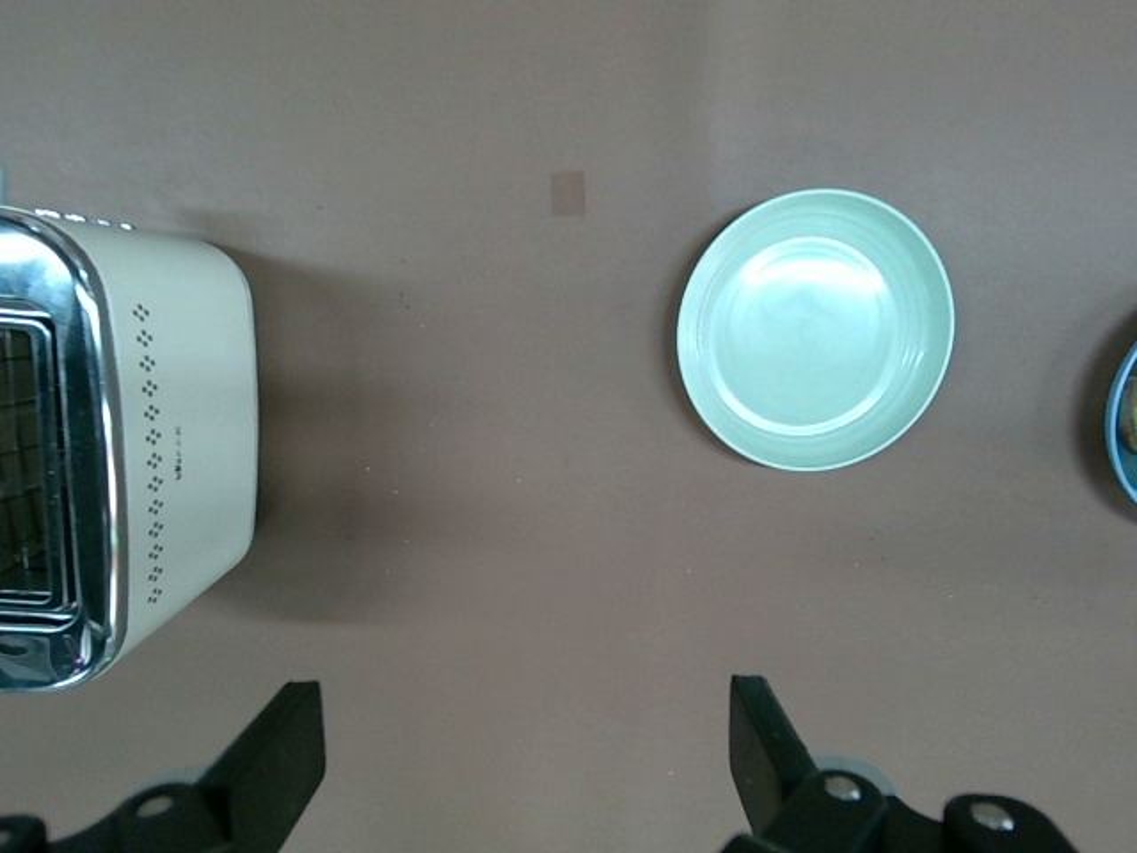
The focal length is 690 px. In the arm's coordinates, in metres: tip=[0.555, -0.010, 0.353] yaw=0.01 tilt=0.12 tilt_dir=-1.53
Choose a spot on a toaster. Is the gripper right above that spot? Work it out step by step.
Toaster: at (128, 347)
Spot straight below the gripper: (558, 419)
Error right in the picture ≈ -0.211 m
Error up in the picture ≈ 0.072 m
Picture right, in the arm's axes = (cos(yaw), sin(yaw)) = (cos(0.01), sin(0.01)) = (1.000, 0.010)
Picture up, in the arm's axes = (-sin(yaw), cos(yaw)) = (-0.010, 1.000)
Move = error right × picture right + error up × picture up = -0.211 × (1.000, 0.010) + 0.072 × (-0.010, 1.000) = (-0.212, 0.070) m
Goal = tip + move = (0.555, -0.010) + (-0.212, 0.070) = (0.343, 0.060) m
Length of the move = √((-0.212)² + 0.070²) = 0.223 m
Lined up (within 0.02 m)? 0.223 ≥ 0.02, so no
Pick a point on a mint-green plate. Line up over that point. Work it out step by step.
Mint-green plate: at (819, 315)
Spot straight below the gripper: (558, 419)
Error right in the picture ≈ 0.193 m
Error up in the picture ≈ 0.073 m
Picture right, in the arm's axes = (cos(yaw), sin(yaw)) = (cos(0.01), sin(0.01)) = (1.000, 0.010)
Picture up, in the arm's axes = (-sin(yaw), cos(yaw)) = (-0.010, 1.000)
Move = error right × picture right + error up × picture up = 0.193 × (1.000, 0.010) + 0.073 × (-0.010, 1.000) = (0.192, 0.075) m
Goal = tip + move = (0.555, -0.010) + (0.192, 0.075) = (0.747, 0.065) m
Length of the move = √(0.192² + 0.075²) = 0.206 m
Lined up to begin with (within 0.02 m)? 0.206 ≥ 0.02, so no
